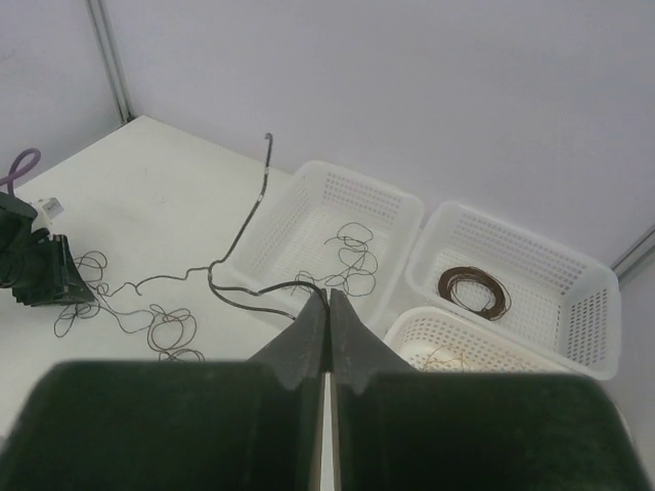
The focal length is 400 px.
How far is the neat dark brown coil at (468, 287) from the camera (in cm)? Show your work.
Real size ≈ 13.8 cm
Opposite edges: (442, 274), (509, 307)
Size in the image = sqrt((509 - 442)^2 + (307 - 274)^2) = 75 px
Distance = focal length * real size / size in the image = 400 * 13.8 / 75 = 73.6 cm
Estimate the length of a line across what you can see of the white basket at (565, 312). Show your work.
Real size ≈ 35.9 cm
Opposite edges: (419, 239), (621, 332)
Size in the image = sqrt((621 - 419)^2 + (332 - 239)^2) = 222 px
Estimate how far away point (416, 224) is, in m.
0.74
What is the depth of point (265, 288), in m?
0.62
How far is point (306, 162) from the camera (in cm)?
82.7
